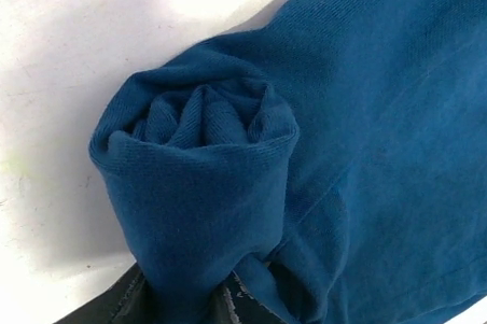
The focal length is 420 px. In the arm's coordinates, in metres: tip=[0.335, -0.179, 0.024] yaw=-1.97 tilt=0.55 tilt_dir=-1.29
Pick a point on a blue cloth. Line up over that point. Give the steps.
Blue cloth: pixel (345, 155)
Spot straight below the gripper: (184, 268)
Error right in the image ≈ 0.067 m
Error up in the image ≈ 0.031 m
Image right, in the arm's axes = (cos(yaw), sin(yaw)) = (cos(-1.97), sin(-1.97)) = (-0.389, -0.921)
Image up, in the arm's axes = (-sin(yaw), cos(yaw)) = (0.921, -0.389)
Move = error right × image right + error up × image up = 0.067 × (-0.389, -0.921) + 0.031 × (0.921, -0.389) = (0.002, -0.074) m
New position = tip + move = (0.335, -0.179) + (0.002, -0.074) = (0.337, -0.253) m
Length of the move = √(0.002² + (-0.074)²) = 0.074 m
Lined up before moving (within 0.02 m)? 0.074 ≥ 0.02, so no
